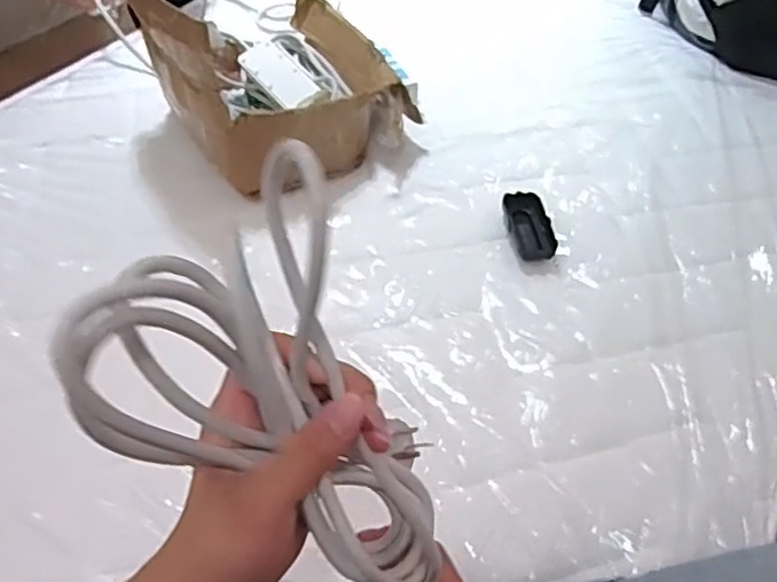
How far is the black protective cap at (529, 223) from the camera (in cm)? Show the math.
Edges: (518, 191), (540, 261)
Physical size ~ 9.5 cm
Size in the image = sqrt((540 - 518)**2 + (261 - 191)**2) = 73 px
Focal length ~ 690 px
Distance from the camera = focal length * physical size / size in the image = 690 * 9.5 / 73 = 89.8 cm
